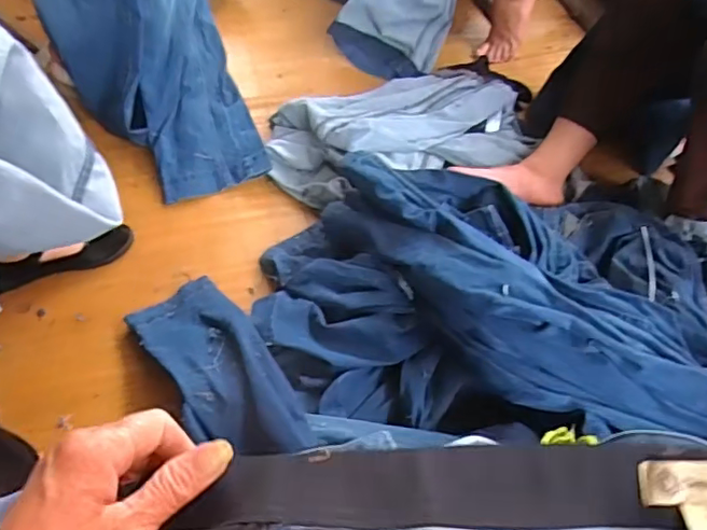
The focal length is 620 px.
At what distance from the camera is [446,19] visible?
130.4 centimetres

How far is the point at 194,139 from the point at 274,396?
21.74 inches

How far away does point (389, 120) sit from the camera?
106.9cm

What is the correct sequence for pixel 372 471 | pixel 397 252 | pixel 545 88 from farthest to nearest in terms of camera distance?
pixel 545 88 > pixel 397 252 > pixel 372 471

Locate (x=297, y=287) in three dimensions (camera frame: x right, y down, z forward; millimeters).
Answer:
(-83, 33, 925)

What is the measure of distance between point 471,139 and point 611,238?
311 mm

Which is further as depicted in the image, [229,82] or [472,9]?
[472,9]

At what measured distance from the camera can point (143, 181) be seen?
3.585ft

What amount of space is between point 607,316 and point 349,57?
85.4 centimetres

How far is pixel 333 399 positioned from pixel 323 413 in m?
0.023

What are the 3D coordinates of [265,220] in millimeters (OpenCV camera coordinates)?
(-152, -78, 1069)

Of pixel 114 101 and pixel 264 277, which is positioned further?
pixel 114 101

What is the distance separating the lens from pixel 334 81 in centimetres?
132.3

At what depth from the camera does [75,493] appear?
0.890 ft

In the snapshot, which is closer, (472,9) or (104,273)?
(104,273)

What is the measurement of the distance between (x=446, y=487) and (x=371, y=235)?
585 mm

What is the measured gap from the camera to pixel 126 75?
3.544 feet

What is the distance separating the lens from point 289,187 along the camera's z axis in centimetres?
109.9

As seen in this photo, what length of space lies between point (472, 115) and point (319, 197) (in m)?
0.323

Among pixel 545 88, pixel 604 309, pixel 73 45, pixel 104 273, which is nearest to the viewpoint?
pixel 604 309

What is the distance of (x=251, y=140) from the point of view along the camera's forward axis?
3.721ft

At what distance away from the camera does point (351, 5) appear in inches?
50.92

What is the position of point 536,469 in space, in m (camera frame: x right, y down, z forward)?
(0.099, 0.110, 0.333)
